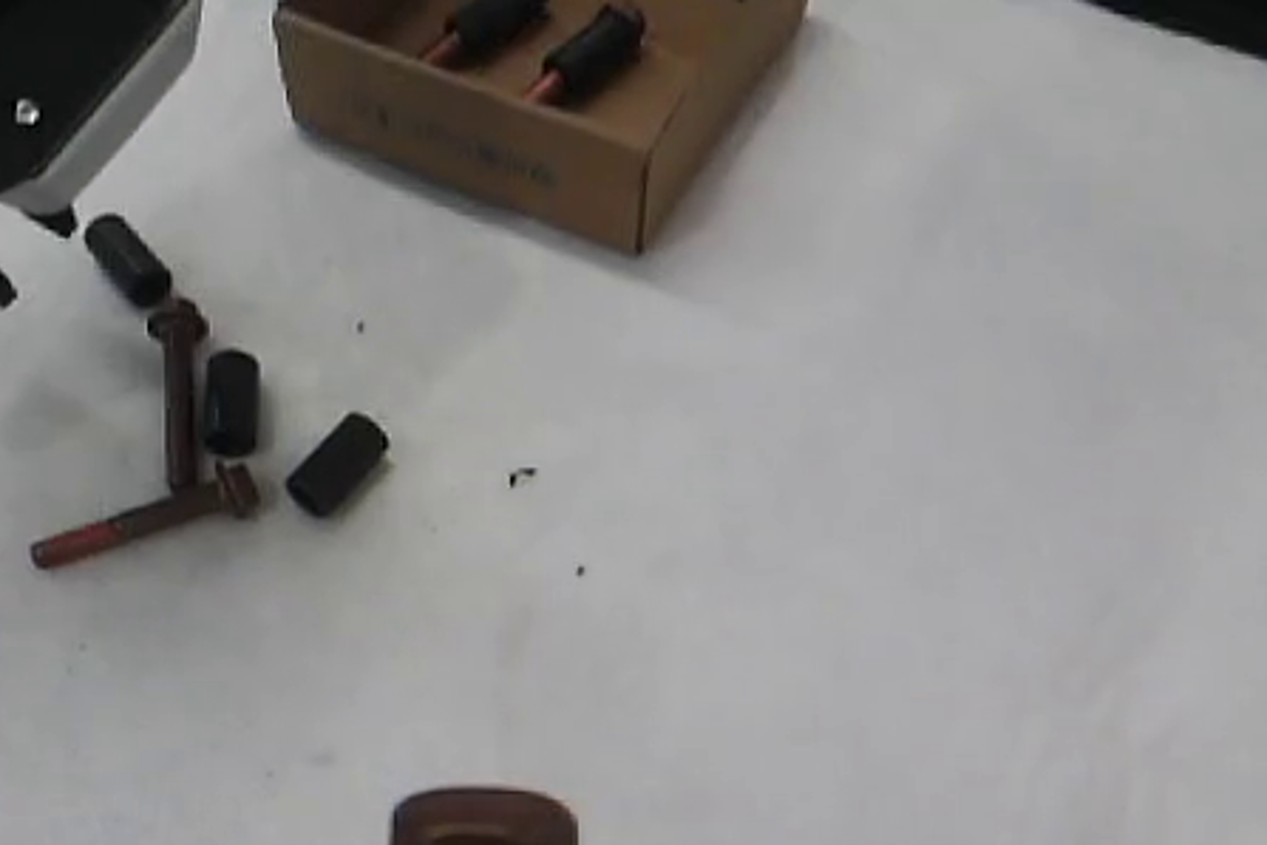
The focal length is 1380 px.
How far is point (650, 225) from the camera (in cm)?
48.5
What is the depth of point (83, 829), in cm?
40.2
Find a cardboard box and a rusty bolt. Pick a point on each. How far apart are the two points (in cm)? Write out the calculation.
Cardboard box: pixel (605, 168), depth: about 46.6 cm
Rusty bolt: pixel (177, 324), depth: about 47.2 cm
Offset in the image plane: about 15.4 cm
Depth offset = 47.2 - 46.6 = 0.6 cm
Total distance = sqrt(offset in the image plane^2 + depth offset^2) = sqrt(15.4^2 + 0.6^2) = 15.4 cm
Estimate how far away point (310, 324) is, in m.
0.484
